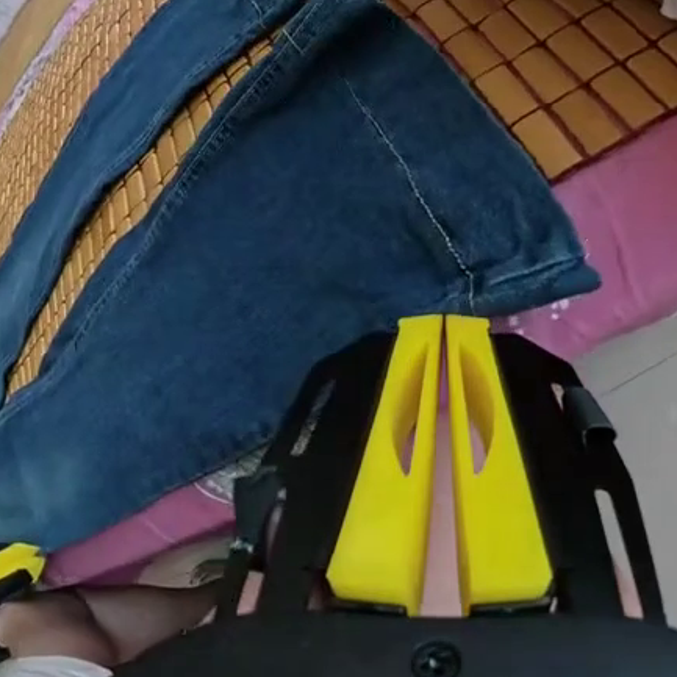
Q1. What depth would a depth sensor at the camera report for the spot at pixel 483,593? Report lengths in m. Digits only.
A1. 0.056

Q2. What depth would a depth sensor at the camera report for the spot at pixel 327,191? Report lengths in m. Digits only.
A2. 0.273

Q3. What depth would a depth sensor at the camera report for the spot at pixel 263,44? Report lengths in m. Digits only.
A3. 0.337

Q4. What depth would a depth sensor at the camera report for the spot at pixel 186,36? Report lengths in m. Digits only.
A4. 0.402

Q5. What depth would a depth sensor at the camera report for the spot at pixel 116,465? Report lengths in m. Digits only.
A5. 0.388

